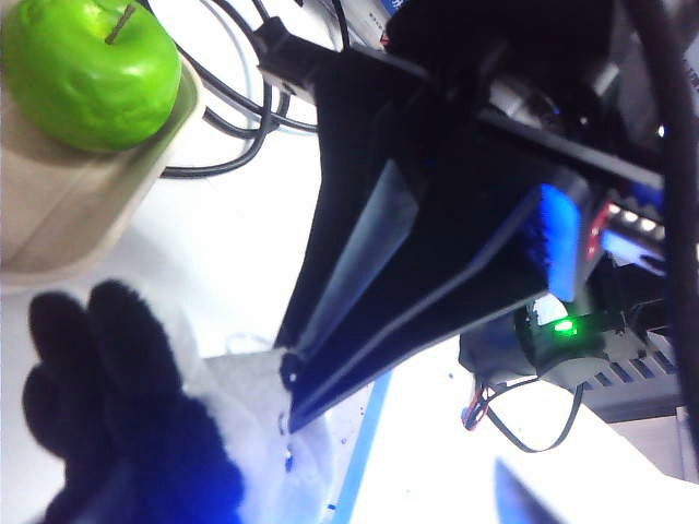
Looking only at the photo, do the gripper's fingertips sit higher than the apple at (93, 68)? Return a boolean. False.
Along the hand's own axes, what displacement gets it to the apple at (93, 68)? Left: 0.114 m, then up: 0.047 m, then forward: 0.176 m.
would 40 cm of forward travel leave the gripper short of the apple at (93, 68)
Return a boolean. False
